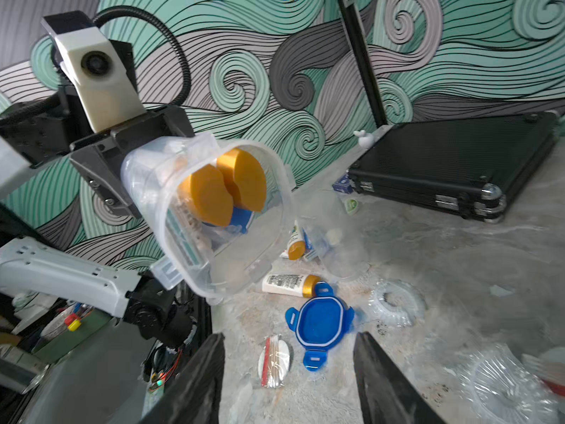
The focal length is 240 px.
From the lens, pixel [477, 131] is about 440 mm away.
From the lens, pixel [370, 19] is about 649 mm away.
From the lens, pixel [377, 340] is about 321 mm away.
